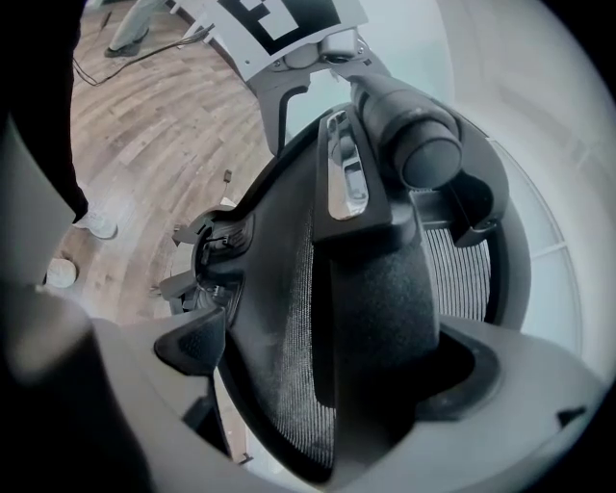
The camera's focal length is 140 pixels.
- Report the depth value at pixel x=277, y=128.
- about 0.135m
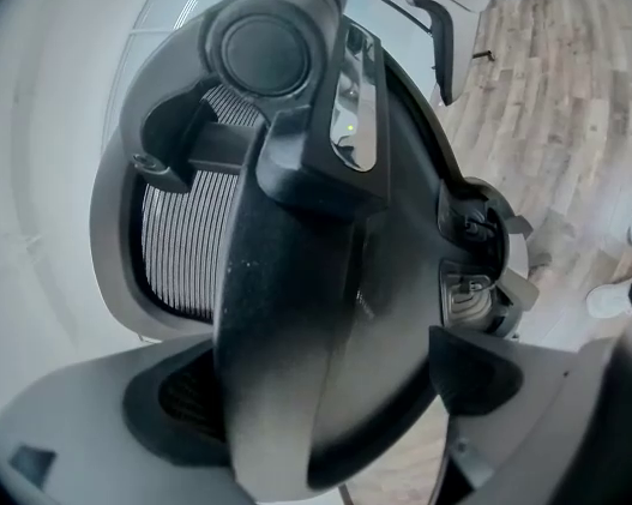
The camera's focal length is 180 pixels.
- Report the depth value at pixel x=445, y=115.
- about 0.898m
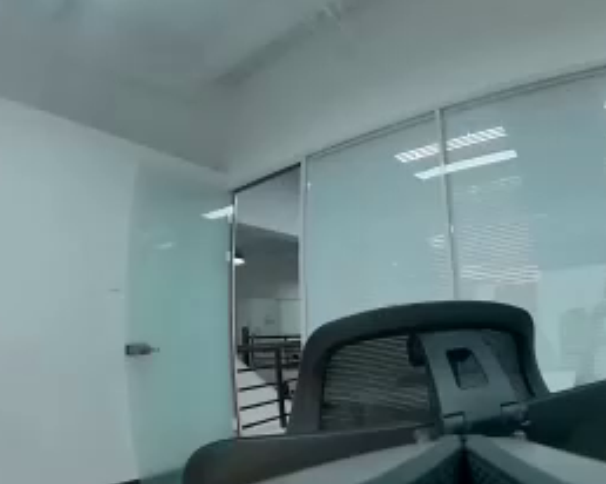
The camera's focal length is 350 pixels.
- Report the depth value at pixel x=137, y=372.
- about 2.490m
